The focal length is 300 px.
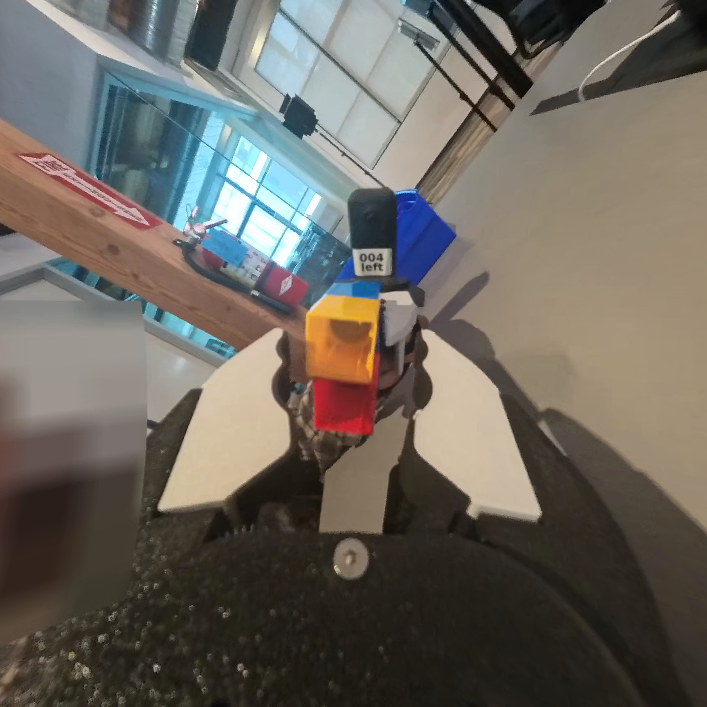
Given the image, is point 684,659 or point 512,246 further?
point 512,246

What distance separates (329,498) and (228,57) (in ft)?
17.98

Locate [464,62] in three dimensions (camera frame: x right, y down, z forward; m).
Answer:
(1.408, -3.691, 3.761)

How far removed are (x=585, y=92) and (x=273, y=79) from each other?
519.0 centimetres

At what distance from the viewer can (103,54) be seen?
166.7 centimetres

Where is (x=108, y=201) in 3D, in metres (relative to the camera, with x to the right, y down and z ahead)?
(-0.664, -0.411, 0.803)

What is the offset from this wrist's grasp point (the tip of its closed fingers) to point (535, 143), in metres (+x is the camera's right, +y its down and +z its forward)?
(0.269, -0.302, 0.296)

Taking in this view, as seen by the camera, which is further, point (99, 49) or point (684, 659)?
point (99, 49)

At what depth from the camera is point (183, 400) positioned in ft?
0.28

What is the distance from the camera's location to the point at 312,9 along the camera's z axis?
145.59 inches

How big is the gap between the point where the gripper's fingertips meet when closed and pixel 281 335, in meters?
0.04

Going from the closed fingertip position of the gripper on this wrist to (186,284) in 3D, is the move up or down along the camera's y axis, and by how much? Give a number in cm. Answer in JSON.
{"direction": "up", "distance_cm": 18.5}

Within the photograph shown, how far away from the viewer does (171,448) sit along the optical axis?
0.07 metres

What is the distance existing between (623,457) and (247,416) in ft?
0.65

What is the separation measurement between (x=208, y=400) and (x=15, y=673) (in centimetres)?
39.1

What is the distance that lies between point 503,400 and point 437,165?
506.5 centimetres

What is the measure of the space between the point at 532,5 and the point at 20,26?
277.3cm

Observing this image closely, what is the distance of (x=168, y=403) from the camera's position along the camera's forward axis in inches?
79.62

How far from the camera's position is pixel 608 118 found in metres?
0.32

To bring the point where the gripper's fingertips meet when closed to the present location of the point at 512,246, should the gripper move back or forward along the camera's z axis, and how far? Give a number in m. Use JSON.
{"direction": "forward", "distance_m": 0.208}

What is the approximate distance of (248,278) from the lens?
2.785 feet

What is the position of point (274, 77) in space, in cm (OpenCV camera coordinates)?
(-107.8, -377.1, 404.7)

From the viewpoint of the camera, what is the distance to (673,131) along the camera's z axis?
24.3 cm

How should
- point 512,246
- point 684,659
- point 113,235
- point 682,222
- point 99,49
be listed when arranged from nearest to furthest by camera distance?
1. point 684,659
2. point 682,222
3. point 512,246
4. point 113,235
5. point 99,49

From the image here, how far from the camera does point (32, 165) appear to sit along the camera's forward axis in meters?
0.73

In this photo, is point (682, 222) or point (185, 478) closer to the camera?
point (185, 478)

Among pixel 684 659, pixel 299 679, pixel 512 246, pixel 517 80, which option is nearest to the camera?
pixel 299 679
